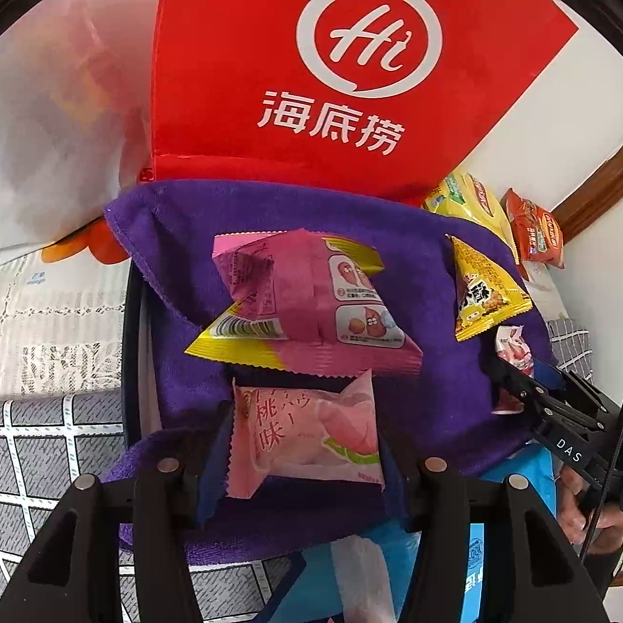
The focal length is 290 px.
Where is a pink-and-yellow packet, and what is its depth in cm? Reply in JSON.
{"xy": [305, 297], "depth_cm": 11.3}
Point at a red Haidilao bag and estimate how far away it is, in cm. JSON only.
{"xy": [328, 86], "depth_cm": 12.4}
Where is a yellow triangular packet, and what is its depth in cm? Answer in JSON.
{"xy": [482, 293], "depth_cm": 19.8}
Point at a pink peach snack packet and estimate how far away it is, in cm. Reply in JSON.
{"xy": [305, 436], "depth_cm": 9.6}
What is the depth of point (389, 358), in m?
0.12
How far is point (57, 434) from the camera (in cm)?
10.4
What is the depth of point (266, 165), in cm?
17.5
